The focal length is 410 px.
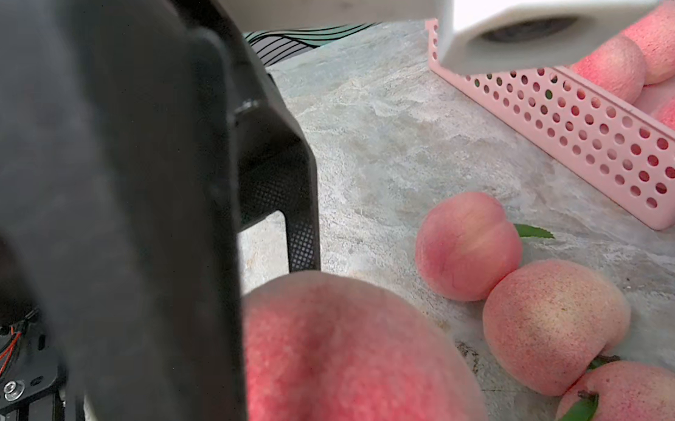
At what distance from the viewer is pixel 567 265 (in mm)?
266

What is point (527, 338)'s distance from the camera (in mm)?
249

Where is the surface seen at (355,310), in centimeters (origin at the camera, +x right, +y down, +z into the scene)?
(0.3, 2.0, 8.4)

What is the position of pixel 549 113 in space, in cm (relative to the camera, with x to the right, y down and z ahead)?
(19.2, -8.1, 40.7)

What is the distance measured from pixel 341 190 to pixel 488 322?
0.654 feet

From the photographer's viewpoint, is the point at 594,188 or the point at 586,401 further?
the point at 594,188

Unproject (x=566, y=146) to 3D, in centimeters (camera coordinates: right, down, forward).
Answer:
(20.6, -5.2, 40.3)

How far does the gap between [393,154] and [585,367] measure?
266mm

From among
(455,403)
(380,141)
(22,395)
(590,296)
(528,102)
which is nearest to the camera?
(455,403)

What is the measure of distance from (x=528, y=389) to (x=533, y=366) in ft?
0.141

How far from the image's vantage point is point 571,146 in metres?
0.398

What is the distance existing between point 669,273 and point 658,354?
6.9 cm

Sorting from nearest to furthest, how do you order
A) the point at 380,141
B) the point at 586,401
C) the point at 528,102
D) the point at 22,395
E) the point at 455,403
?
the point at 455,403, the point at 586,401, the point at 22,395, the point at 528,102, the point at 380,141

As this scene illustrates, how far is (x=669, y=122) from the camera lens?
34.7 cm

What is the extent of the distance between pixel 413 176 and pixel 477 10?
14.01 inches

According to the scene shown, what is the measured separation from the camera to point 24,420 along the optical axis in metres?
0.285

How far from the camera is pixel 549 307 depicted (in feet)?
0.811

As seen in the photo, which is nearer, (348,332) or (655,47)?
(348,332)

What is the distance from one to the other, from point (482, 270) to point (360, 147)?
0.724ft

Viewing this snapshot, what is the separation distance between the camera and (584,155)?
0.388m

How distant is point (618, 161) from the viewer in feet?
1.189

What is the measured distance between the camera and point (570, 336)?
0.783ft
